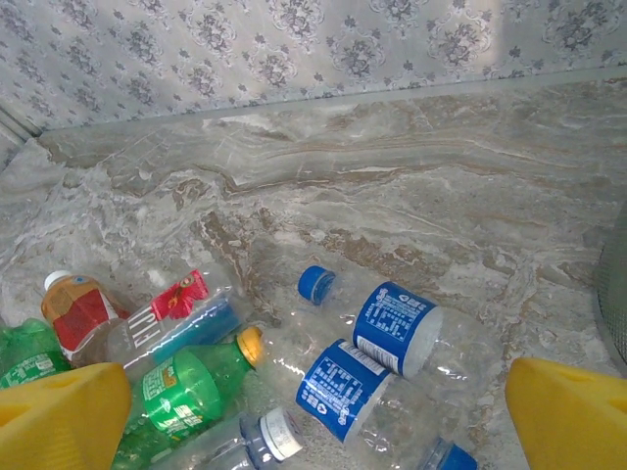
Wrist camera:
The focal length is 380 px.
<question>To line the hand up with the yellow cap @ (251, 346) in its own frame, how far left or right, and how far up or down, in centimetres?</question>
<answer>4.9 cm to the left, 13.1 cm down</answer>
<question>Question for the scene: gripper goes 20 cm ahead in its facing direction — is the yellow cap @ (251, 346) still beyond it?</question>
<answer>No</answer>
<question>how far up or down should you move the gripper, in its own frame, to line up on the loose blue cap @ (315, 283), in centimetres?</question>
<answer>9.7 cm down</answer>
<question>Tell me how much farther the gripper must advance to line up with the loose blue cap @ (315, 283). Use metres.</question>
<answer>0.197 m</answer>
